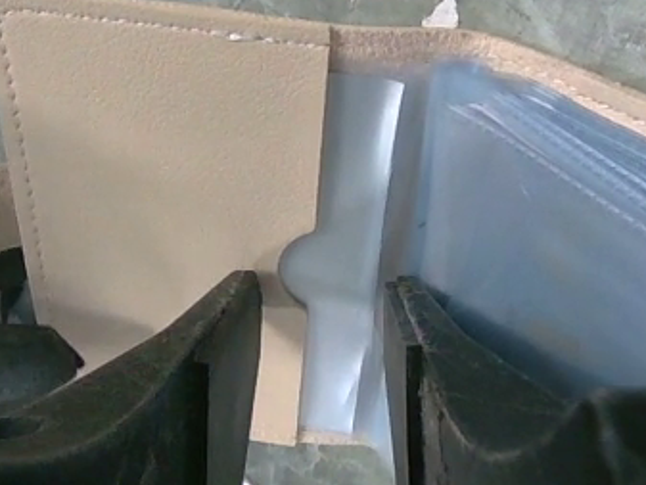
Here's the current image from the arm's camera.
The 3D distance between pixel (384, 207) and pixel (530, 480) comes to 3.9 in.
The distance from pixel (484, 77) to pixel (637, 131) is 1.0 in.
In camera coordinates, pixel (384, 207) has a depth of 5.5 in.
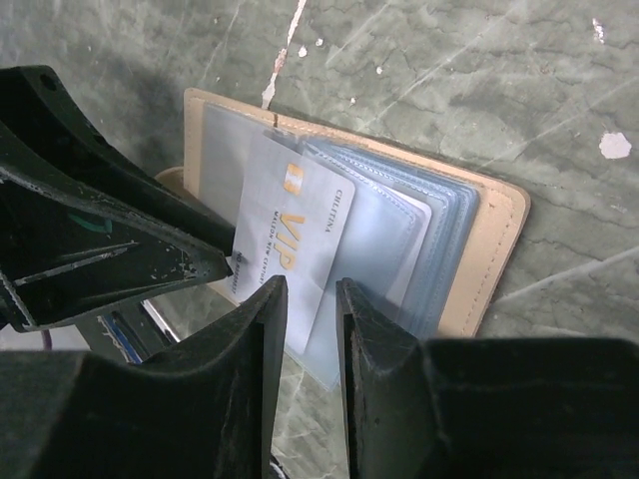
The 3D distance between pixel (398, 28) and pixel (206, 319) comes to 7.4 in.
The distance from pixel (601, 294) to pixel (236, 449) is 4.2 in.
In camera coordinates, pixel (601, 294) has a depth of 4.5 in.
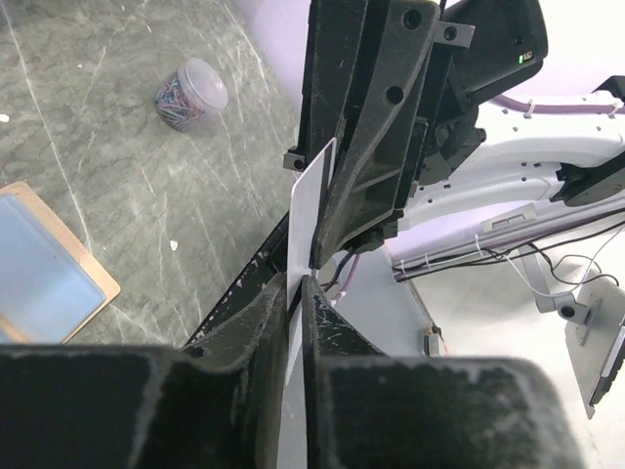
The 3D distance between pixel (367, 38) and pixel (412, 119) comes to 1.6 in.
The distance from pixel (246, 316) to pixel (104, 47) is 15.4 in.
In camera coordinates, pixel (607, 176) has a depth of 15.3 in.
